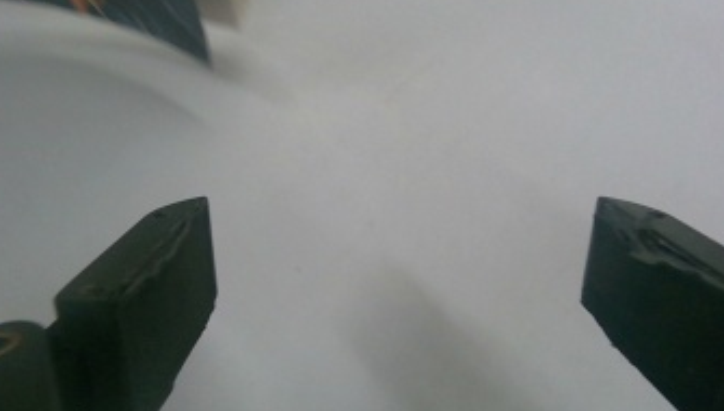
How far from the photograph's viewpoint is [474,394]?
148mm

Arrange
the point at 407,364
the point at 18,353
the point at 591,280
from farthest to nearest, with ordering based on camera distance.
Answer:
the point at 407,364, the point at 591,280, the point at 18,353

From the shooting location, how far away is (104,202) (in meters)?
0.180

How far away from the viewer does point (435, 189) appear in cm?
18.0

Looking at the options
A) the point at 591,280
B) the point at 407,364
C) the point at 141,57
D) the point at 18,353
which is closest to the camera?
the point at 18,353

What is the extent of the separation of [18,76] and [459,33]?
7.82 inches

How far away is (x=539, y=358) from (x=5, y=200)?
7.97 inches

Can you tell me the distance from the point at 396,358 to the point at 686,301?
0.321ft

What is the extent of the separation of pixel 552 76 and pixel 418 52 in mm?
58

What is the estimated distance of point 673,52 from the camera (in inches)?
7.98

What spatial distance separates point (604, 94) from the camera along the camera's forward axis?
0.195m

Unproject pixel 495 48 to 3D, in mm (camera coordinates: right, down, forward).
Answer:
(59, -69, 206)

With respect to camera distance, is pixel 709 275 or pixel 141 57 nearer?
pixel 709 275

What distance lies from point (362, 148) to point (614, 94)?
0.108 m

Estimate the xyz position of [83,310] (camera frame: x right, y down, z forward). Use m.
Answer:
(-0.037, 0.014, 0.062)

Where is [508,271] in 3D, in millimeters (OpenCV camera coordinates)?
(52, 23, 165)

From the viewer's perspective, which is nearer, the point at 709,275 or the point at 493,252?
the point at 709,275

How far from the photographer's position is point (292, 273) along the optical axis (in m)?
0.166

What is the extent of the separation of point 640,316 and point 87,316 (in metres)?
0.085

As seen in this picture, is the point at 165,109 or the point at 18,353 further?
the point at 165,109

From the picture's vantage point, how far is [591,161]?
183 millimetres

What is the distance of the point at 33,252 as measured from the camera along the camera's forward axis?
16.9 cm

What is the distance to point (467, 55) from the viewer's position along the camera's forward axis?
0.674ft
